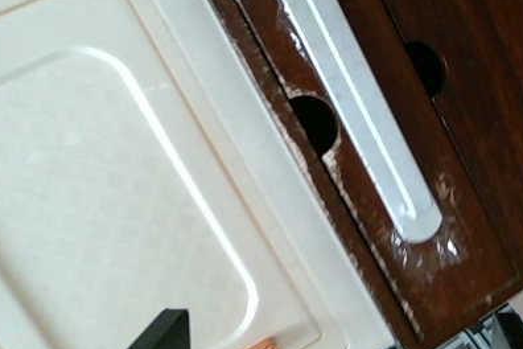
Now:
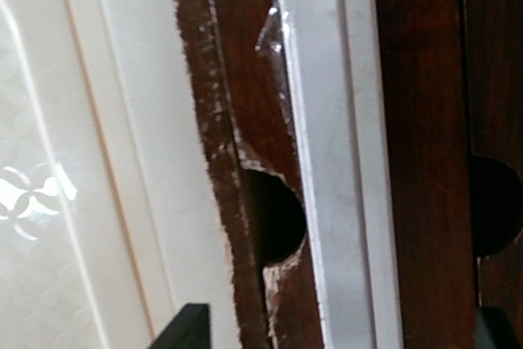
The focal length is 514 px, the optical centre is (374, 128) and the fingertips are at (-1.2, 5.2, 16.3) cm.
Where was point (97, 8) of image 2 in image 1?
[174, 44]
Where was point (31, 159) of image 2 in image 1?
[156, 156]
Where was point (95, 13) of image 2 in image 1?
[174, 48]
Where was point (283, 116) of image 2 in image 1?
[303, 58]
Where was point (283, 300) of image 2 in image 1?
[341, 168]
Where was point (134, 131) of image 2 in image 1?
[216, 110]
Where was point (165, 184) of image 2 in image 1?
[245, 135]
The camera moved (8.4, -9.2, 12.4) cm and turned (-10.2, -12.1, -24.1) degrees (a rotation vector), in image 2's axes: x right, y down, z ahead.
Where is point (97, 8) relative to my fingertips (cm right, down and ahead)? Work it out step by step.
Match in image 1: (174, 44)
Lens distortion: small
Corrected for the turn = (174, 44) rotated by (10.2, 12.1, 24.1) degrees = (351, -99)
Parallax in x = 351 - 97 = 254 px
Pixels from centre = 351 - 374 = -23 px
Depth = (focal length · move right - pixels from centre · move ahead) / parallax = (514 · 8.4 - (-23) · 12.4) / 254 = (4317.6 - (-285.2)) / 254 = 4602.8 / 254 = 18.1 cm
Right of the camera ≈ -9.9 cm
Down from the camera ≈ -4.3 cm
From the fingertips = (right, down, depth) - fingertips = (-9.9, -4.3, 18.1) - (-1.2, 5.2, 16.3) = (-8.7, -9.5, 1.8) cm
Would the fingertips close on that exact spot? no
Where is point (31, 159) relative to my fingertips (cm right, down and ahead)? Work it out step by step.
Match in image 1: (156, 156)
Lens distortion: small
Corrected for the turn = (156, 156) rotated by (10.2, 12.1, 24.1) degrees = (295, 2)
Parallax in x = 295 - 31 = 264 px
Pixels from centre = 295 - 374 = -79 px
Depth = (focal length · move right - pixels from centre · move ahead) / parallax = (514 · 8.4 - (-79) · 12.4) / 264 = (4317.6 - (-979.6)) / 264 = 5297.2 / 264 = 20.1 cm
Right of the camera ≈ -13.6 cm
Down from the camera ≈ 1.2 cm
From the fingertips = (right, down, depth) - fingertips = (-13.6, 1.2, 20.1) - (-1.2, 5.2, 16.3) = (-12.4, -4.0, 3.8) cm
Would the fingertips close on that exact spot? no
